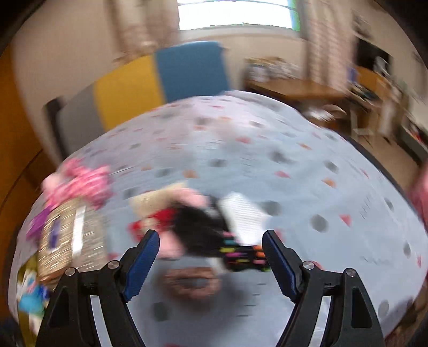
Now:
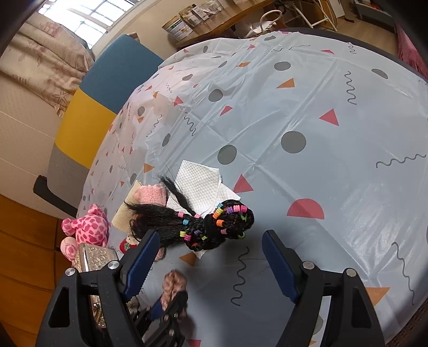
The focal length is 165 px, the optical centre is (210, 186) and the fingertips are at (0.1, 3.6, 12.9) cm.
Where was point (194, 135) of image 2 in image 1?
[247, 176]
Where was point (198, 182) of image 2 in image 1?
[245, 216]
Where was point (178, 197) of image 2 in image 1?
[220, 216]
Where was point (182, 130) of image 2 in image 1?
[236, 165]
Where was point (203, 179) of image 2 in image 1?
[250, 216]
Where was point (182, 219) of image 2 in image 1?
[224, 238]
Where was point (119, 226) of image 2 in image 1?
[140, 208]
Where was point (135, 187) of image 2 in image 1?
[180, 185]
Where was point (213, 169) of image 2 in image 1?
[261, 214]
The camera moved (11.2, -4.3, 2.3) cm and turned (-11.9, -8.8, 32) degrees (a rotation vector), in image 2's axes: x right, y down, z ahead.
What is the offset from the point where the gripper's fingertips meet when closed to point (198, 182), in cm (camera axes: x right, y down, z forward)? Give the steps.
Match in image 1: (245, 216)
Lens distortion: small
With the camera's turn undone = (245, 216) rotated by (11.9, 8.8, -32) degrees = (273, 152)
Parallax in x = 273 − 198 = 75 px
Pixels from centre = 273 − 210 = 63 px
Depth = (focal length × move right − pixels from centre × move ahead) / parallax = (165 × 11.2 − 63 × 2.3) / 75 = (1848 − 144.9) / 75 = 1703.1 / 75 = 22.7 cm
Right of the camera = (x − centre x) × depth / focal length = (198 − 210) × 22.7 / 165 = -1.7 cm
Down from the camera = (y − centre y) × depth / focal length = (182 − 186) × 22.7 / 165 = -0.6 cm
Offset = (right, down, depth) − fingertips = (-1.7, -0.6, 22.7) − (0.1, 3.6, 12.9) = (-1.8, -4.2, 9.8) cm
Between the fingers? no
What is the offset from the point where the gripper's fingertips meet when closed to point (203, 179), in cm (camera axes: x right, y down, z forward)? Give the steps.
Match in image 1: (250, 216)
Lens distortion: small
With the camera's turn undone = (250, 216) rotated by (11.9, 8.8, -32) degrees = (278, 150)
Parallax in x = 278 − 203 = 75 px
Pixels from centre = 278 − 210 = 68 px
Depth = (focal length × move right − pixels from centre × move ahead) / parallax = (165 × 11.2 − 68 × 2.3) / 75 = (1848 − 156.4) / 75 = 1691.6 / 75 = 22.6 cm
Right of the camera = (x − centre x) × depth / focal length = (203 − 210) × 22.6 / 165 = -1.0 cm
Down from the camera = (y − centre y) × depth / focal length = (179 − 186) × 22.6 / 165 = -1.0 cm
Offset = (right, down, depth) − fingertips = (-1.0, -1.0, 22.6) − (0.1, 3.6, 12.9) = (-1.1, -4.6, 9.7) cm
Between the fingers? no
